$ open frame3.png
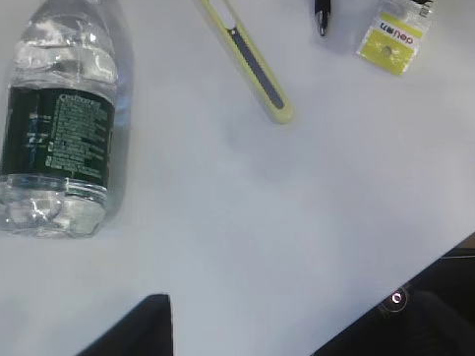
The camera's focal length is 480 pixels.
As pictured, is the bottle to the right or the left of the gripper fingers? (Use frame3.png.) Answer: left
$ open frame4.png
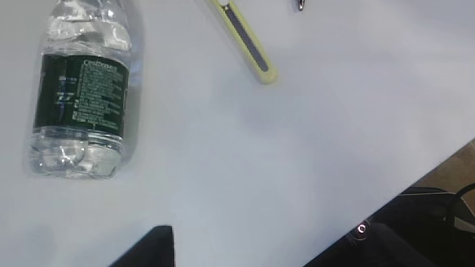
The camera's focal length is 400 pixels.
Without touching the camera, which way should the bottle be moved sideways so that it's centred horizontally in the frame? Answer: right
